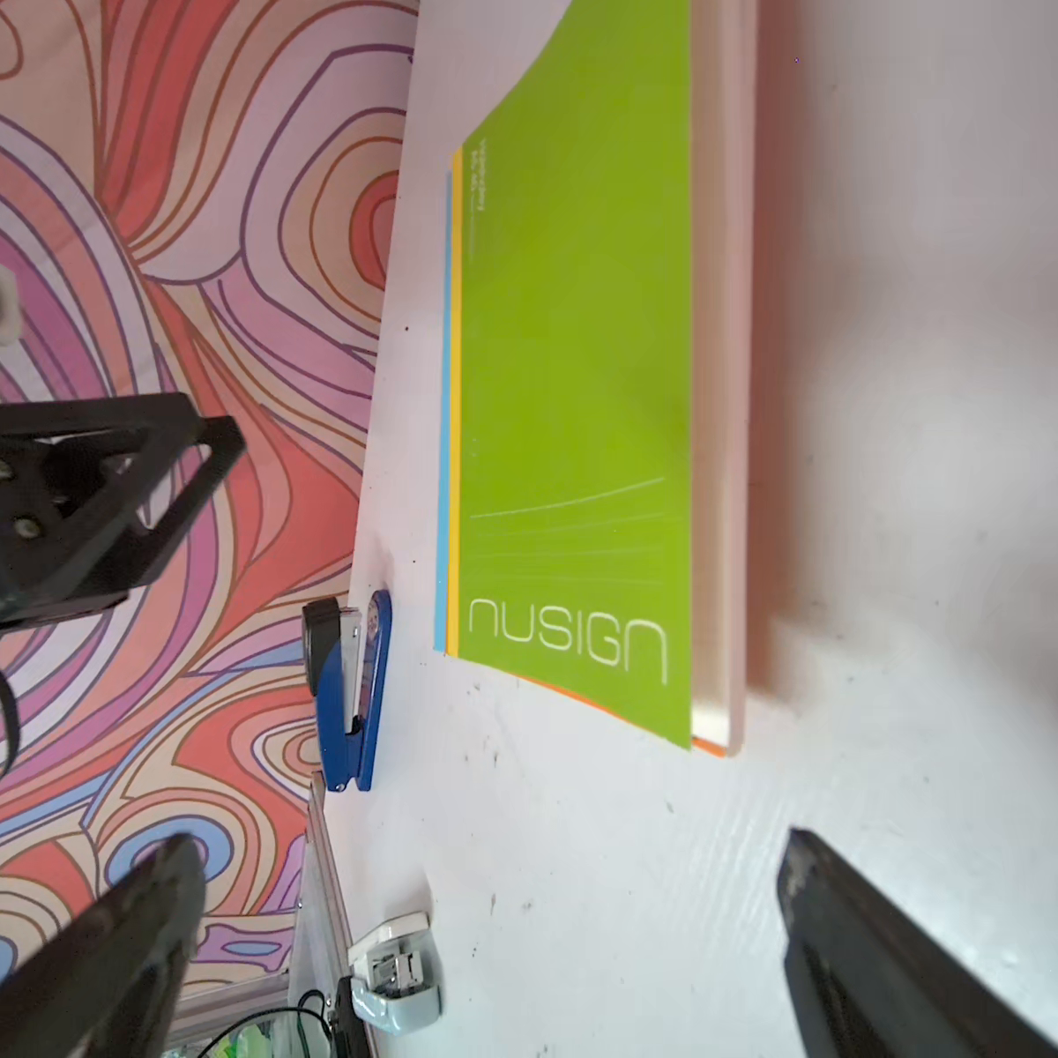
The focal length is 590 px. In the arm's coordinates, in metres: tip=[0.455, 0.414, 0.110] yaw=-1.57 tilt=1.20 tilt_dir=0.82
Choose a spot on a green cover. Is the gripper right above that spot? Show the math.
Green cover: at (565, 538)
Going straight down, the gripper lands at: (841, 814)
Gap right in the image: about -0.062 m
Gap up in the image: about 0.068 m
Image right, in the arm's axes = (cos(yaw), sin(yaw)) = (cos(-1.57), sin(-1.57)) = (0.001, -1.000)
Image up, in the arm's axes = (-sin(yaw), cos(yaw)) = (1.000, 0.001)
Move = gap right * image right + gap up * image up = -0.062 * (0.001, -1.000) + 0.068 * (1.000, 0.001) = (0.068, 0.062) m
New position = tip + move = (0.455, 0.414) + (0.068, 0.062) = (0.523, 0.476) m
Length of the move = sqrt(0.068^2 + 0.062^2) = 0.092 m
Lined up (within 0.02 m)? 0.092 >= 0.02, so no
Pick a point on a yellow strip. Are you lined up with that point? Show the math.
Yellow strip: at (454, 438)
Going straight down, the gripper lands at: (841, 814)
Gap right in the image: about -0.146 m
Gap up in the image: about 0.128 m
Image right, in the arm's axes = (cos(yaw), sin(yaw)) = (cos(-1.57), sin(-1.57)) = (0.001, -1.000)
Image up, in the arm's axes = (-sin(yaw), cos(yaw)) = (1.000, 0.001)
Move = gap right * image right + gap up * image up = -0.146 * (0.001, -1.000) + 0.128 * (1.000, 0.001) = (0.128, 0.146) m
New position = tip + move = (0.455, 0.414) + (0.128, 0.146) = (0.583, 0.560) m
Length of the move = sqrt(0.128^2 + 0.146^2) = 0.194 m
Lined up (within 0.02 m)? 0.194 >= 0.02, so no
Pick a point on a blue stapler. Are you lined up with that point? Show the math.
Blue stapler: at (348, 699)
Going straight down, the gripper lands at: (841, 814)
Gap right in the image: about -0.375 m
Gap up in the image: about 0.012 m
Image right, in the arm's axes = (cos(yaw), sin(yaw)) = (cos(-1.57), sin(-1.57)) = (0.001, -1.000)
Image up, in the arm's axes = (-sin(yaw), cos(yaw)) = (1.000, 0.001)
Move = gap right * image right + gap up * image up = -0.375 * (0.001, -1.000) + 0.012 * (1.000, 0.001) = (0.012, 0.375) m
New position = tip + move = (0.455, 0.414) + (0.012, 0.375) = (0.467, 0.789) m
Length of the move = sqrt(0.012^2 + 0.375^2) = 0.375 m
Lined up (within 0.02 m)? 0.375 >= 0.02, so no
